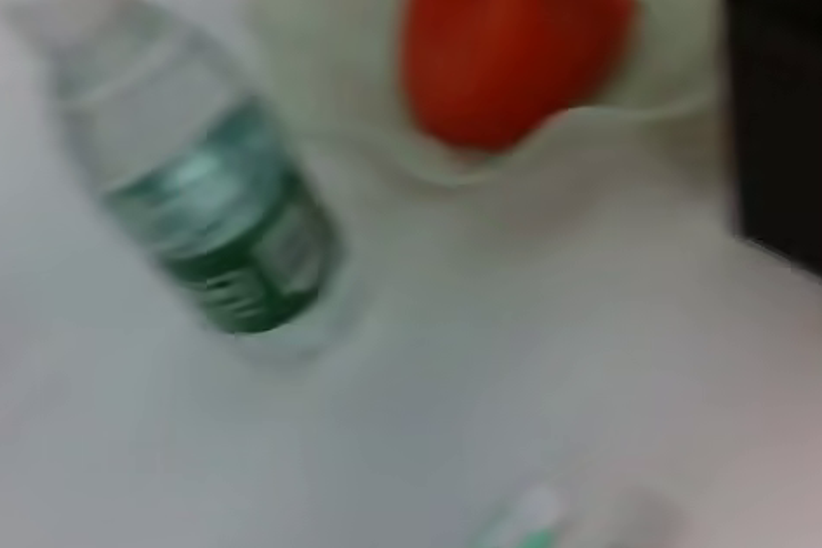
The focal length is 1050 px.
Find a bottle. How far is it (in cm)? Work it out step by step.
Location: (198, 174)
Endpoints: (83, 174), (240, 69)
Apparent span = sqrt((240 - 83)**2 + (174 - 69)**2) = 189 px
Physical span ~ 5.9 cm
Distance from the camera = focal length * physical span / apparent span = 1050 * 5.9 / 189 = 32.8 cm
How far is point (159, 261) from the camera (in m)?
0.33
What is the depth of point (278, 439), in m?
0.37
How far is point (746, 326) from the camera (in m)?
0.34
